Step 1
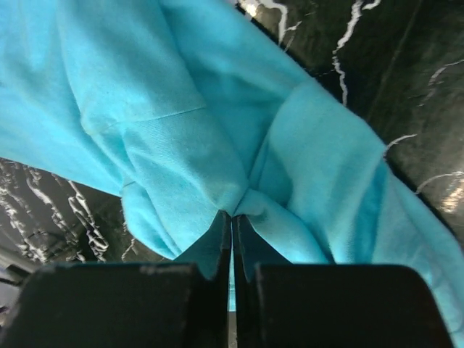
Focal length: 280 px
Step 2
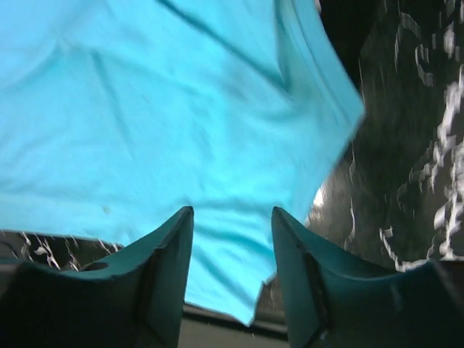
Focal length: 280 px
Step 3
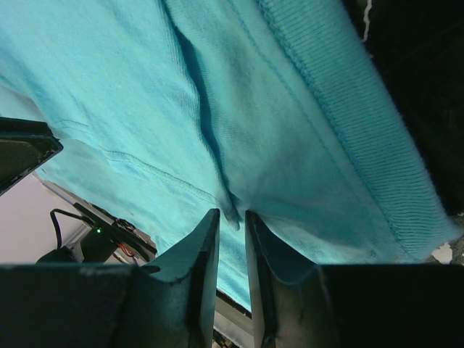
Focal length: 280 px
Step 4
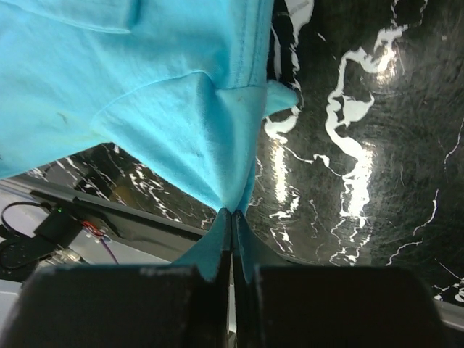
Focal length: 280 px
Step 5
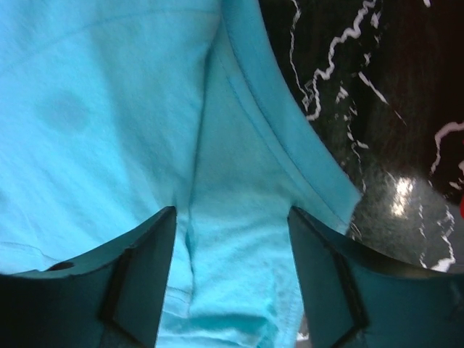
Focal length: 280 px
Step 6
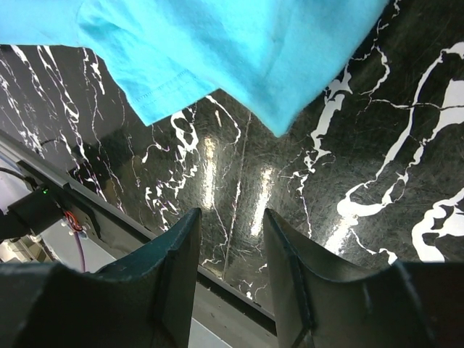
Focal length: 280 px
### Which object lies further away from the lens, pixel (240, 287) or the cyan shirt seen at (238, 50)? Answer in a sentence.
In terms of distance to the camera, between pixel (240, 287) and the cyan shirt seen at (238, 50) the larger belongs to pixel (240, 287).

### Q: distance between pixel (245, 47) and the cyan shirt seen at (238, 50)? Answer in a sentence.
As the crow flies, pixel (245, 47) to the cyan shirt seen at (238, 50) is 0.4 centimeters.

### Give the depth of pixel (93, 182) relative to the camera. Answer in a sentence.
In camera coordinates, pixel (93, 182) has a depth of 37.2 centimeters.

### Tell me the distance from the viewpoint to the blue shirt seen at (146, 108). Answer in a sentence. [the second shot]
The distance between the camera and the blue shirt seen at (146, 108) comes out to 26.5 centimeters.

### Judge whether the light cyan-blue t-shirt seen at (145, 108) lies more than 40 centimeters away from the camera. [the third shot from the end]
no

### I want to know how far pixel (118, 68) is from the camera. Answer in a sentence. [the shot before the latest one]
In camera coordinates, pixel (118, 68) has a depth of 12.5 centimeters.

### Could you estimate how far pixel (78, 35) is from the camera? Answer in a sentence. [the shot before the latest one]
The z-distance from the camera to pixel (78, 35) is 12.0 centimeters.

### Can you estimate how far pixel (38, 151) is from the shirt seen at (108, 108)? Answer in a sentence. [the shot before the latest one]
The 3D distance between the shirt seen at (108, 108) and pixel (38, 151) comes to 5.2 centimeters.

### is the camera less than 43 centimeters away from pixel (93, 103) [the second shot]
yes

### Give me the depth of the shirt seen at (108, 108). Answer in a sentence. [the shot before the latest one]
The photo places the shirt seen at (108, 108) at a depth of 13.5 centimeters.

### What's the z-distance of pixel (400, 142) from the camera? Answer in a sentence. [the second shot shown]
The distance between the lens and pixel (400, 142) is 22.0 centimeters.

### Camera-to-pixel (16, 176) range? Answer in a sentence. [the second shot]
In camera coordinates, pixel (16, 176) has a depth of 34.9 centimeters.

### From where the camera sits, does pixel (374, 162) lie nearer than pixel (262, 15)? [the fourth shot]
no

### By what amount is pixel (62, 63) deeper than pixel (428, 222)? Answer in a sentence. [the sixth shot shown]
The range offset of pixel (62, 63) beyond pixel (428, 222) is 10.9 centimeters.

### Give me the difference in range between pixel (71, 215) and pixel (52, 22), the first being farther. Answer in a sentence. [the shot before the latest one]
Compared with pixel (52, 22), pixel (71, 215) is farther from the lens by 5.3 centimeters.

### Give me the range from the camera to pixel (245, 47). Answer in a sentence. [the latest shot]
Pixel (245, 47) lies at roughly 12.8 centimeters from the camera.

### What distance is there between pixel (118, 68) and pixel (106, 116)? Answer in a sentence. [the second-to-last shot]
The actual distance between pixel (118, 68) and pixel (106, 116) is close to 2.5 centimeters.

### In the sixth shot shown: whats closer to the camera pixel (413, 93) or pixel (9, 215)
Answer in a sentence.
Comparing pixel (413, 93) with pixel (9, 215), the nearer to the camera is pixel (413, 93).

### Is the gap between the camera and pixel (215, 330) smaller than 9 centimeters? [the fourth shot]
yes

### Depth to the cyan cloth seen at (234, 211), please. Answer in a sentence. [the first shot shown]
The camera sees the cyan cloth seen at (234, 211) at a depth of 13.7 centimeters.

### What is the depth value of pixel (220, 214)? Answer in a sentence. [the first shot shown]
The camera is separated from pixel (220, 214) by 13.2 centimeters.

